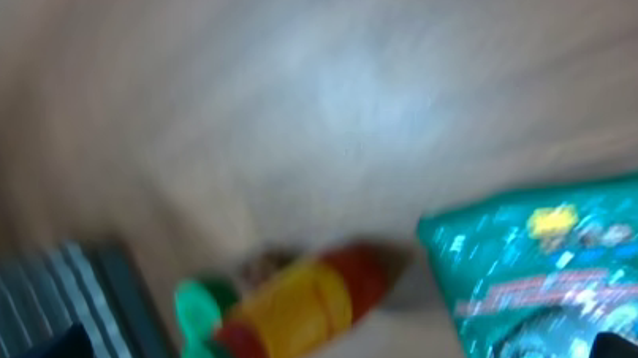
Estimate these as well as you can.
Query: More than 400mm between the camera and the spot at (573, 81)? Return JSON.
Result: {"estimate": false}
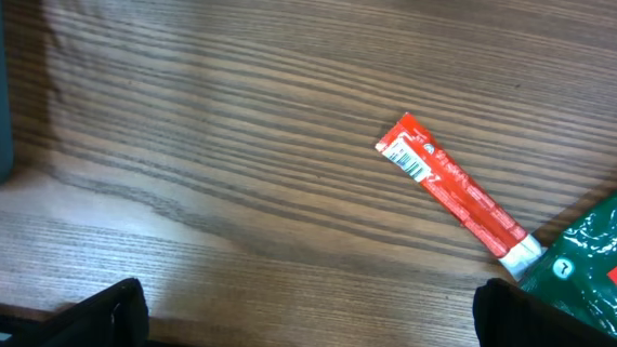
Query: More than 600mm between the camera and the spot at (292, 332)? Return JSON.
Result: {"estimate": false}
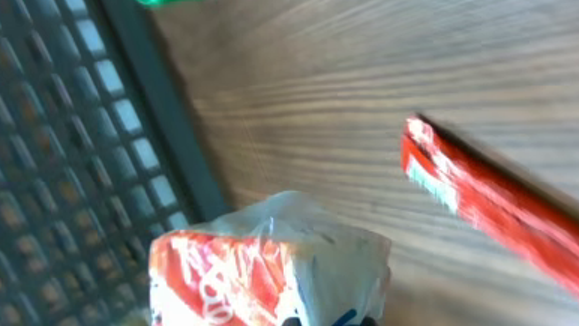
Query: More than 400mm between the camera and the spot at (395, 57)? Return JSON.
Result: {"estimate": false}
